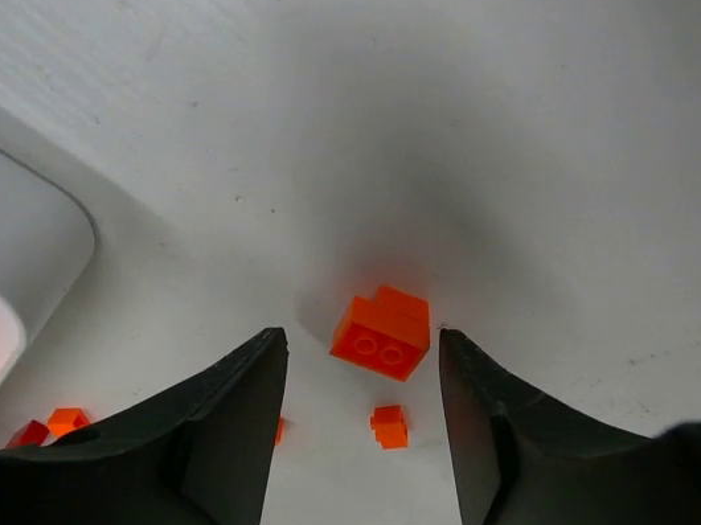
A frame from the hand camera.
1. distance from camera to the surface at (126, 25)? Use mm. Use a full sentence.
The z-distance from the camera to the surface at (126, 25) is 113 millimeters.
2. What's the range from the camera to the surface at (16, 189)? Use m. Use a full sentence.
The range from the camera to the surface at (16, 189) is 0.128 meters.
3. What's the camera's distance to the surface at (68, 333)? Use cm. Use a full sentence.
The distance between the lens and the surface at (68, 333) is 17.2 centimeters.
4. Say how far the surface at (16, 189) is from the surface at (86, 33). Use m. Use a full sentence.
The segment joining the surface at (16, 189) and the surface at (86, 33) has a length of 0.041 meters.
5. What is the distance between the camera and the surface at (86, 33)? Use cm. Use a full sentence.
Looking through the camera, the surface at (86, 33) is about 11.5 centimeters away.
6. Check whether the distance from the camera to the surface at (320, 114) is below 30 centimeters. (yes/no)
yes
